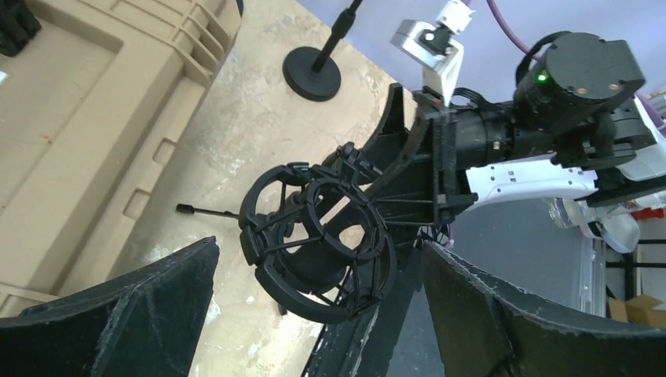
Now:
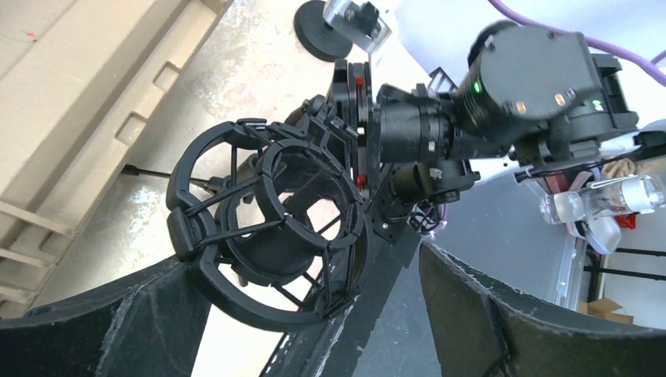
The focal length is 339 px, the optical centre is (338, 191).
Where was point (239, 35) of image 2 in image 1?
[233, 90]
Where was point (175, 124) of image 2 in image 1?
[181, 182]
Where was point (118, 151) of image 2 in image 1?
[126, 226]
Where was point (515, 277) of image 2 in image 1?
[533, 287]
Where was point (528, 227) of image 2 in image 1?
[540, 234]
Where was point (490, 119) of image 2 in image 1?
moved
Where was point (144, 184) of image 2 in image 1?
[157, 242]
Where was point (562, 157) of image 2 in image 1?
moved
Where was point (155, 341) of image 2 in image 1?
on the gripper
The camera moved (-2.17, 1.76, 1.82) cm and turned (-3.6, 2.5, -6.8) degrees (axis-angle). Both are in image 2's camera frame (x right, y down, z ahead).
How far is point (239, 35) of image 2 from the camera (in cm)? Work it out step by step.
In image 1: (233, 90)
Lens distortion: small
With the camera's turn undone = (233, 90) rotated by (3.6, -2.5, 6.8) degrees = (229, 52)
Shift in y = 52 - 35 = 17 px
Pixels from centre = 52 - 191 = -139 px
Depth = (focal length · move down - pixels from centre · move ahead) / shift = (339 · 1.76 - (-139) · 1.82) / 17 = (596.64 - (-252.98)) / 17 = 849.62 / 17 = 50.0 cm
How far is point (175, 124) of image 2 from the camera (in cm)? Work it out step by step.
In image 1: (181, 182)
Lens distortion: small
With the camera's turn undone = (181, 182) rotated by (3.6, -2.5, 6.8) degrees = (165, 140)
Shift in y = 140 - 124 = 16 px
Pixels from centre = 140 - 191 = -51 px
Depth = (focal length · move down - pixels from centre · move ahead) / shift = (339 · 1.76 - (-51) · 1.82) / 16 = (596.64 - (-92.82)) / 16 = 689.46 / 16 = 43.1 cm
